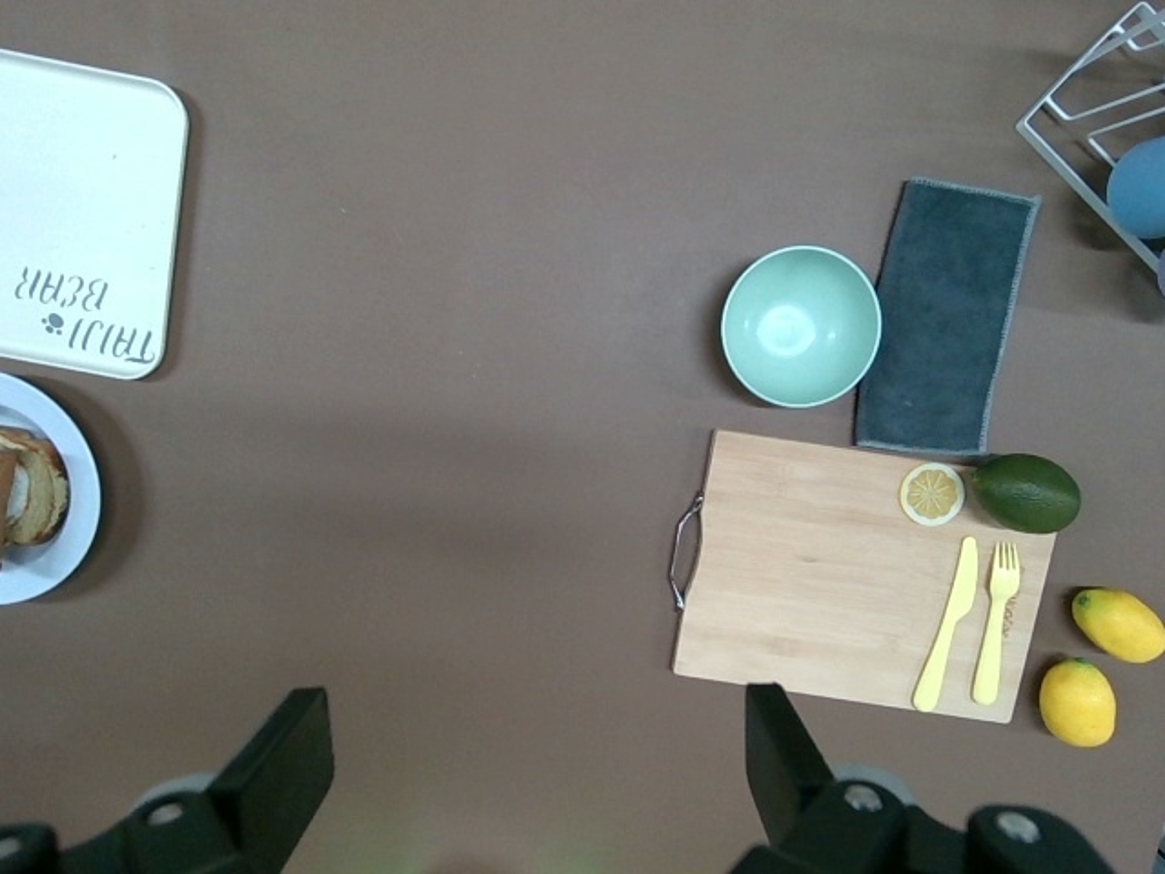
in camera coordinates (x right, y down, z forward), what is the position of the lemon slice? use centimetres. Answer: (31.5, 4.8, 63.7)
